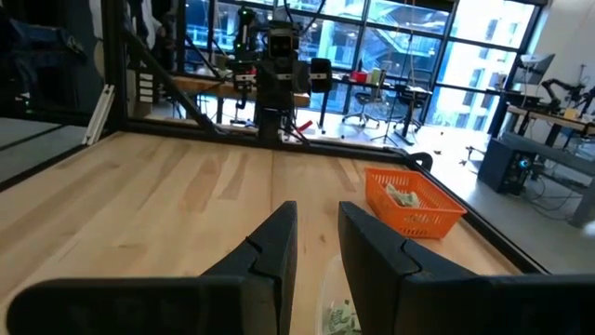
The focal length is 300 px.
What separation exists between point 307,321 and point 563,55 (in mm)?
4806

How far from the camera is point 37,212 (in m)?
0.382

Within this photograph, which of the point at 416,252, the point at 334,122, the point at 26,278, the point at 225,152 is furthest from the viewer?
the point at 334,122

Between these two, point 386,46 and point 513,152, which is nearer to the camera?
point 513,152

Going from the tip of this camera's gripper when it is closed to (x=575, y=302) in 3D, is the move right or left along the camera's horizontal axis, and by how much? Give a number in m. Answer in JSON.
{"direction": "right", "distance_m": 0.023}

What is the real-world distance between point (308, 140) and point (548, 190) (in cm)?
349.7

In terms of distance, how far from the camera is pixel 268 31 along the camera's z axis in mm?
595

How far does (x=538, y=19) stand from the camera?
13.362 feet

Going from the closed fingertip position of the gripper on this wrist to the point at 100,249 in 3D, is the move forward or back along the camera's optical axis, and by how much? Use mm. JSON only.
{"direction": "forward", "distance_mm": 227}

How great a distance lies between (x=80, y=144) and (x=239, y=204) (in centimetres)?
38.8

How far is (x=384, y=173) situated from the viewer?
0.562 m

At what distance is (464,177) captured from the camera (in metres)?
3.469

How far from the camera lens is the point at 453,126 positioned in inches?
178.65

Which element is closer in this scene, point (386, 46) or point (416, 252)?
point (416, 252)

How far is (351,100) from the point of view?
13.999 feet

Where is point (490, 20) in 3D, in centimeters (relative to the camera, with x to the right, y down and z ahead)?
(271.8, -202.8, 420.3)

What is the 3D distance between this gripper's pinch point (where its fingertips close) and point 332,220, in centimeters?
37.4

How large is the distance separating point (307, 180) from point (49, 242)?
0.407m

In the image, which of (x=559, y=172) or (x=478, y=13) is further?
(x=478, y=13)

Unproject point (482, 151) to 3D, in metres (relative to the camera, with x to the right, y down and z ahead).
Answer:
(2.424, -0.189, 3.913)

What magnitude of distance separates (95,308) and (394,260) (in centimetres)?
5.6

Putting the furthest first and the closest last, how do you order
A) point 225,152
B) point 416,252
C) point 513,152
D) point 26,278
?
1. point 513,152
2. point 225,152
3. point 26,278
4. point 416,252

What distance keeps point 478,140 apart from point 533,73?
1.147 metres

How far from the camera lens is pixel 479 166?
3.590 meters

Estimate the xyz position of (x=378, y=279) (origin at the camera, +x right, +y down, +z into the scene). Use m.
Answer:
(0.020, 0.028, 0.074)

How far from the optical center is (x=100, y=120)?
2.155 feet

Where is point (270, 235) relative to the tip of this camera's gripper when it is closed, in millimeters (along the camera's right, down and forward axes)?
(-17, 0, -30)
